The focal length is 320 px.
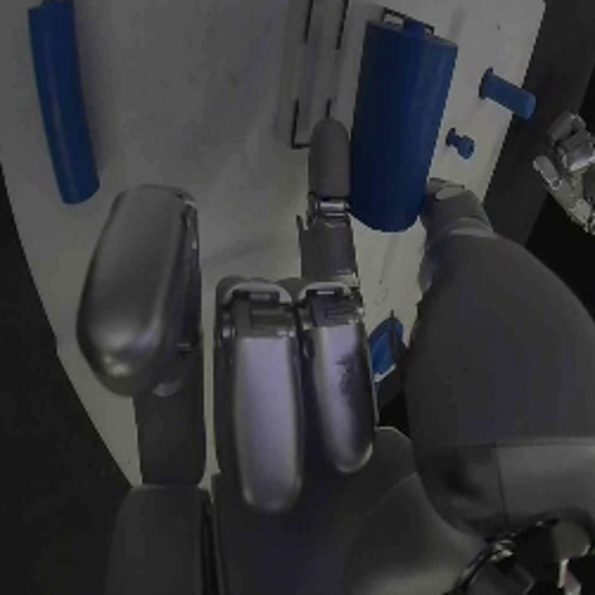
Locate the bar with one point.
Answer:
(60, 100)

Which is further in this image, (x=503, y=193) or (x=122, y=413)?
(x=503, y=193)

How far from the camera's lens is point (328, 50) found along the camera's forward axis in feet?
0.395

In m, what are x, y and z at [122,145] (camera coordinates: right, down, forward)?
(-0.068, -0.043, 0.108)

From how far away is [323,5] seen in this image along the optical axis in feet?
0.356

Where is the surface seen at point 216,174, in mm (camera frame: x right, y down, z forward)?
(-37, -42, 137)

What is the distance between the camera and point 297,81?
0.123m

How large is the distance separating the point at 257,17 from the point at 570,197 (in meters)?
0.299

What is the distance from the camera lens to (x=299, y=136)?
5.40 inches

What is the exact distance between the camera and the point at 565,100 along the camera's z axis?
1.123 ft

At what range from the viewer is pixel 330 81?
129mm

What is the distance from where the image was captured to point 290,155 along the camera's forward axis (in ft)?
0.500

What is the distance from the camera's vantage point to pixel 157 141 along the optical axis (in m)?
0.115

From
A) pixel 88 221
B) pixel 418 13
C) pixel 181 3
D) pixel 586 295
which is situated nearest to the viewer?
pixel 181 3

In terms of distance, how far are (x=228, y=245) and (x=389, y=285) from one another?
0.167 m

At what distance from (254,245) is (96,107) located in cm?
9.4

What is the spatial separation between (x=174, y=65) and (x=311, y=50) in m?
0.056
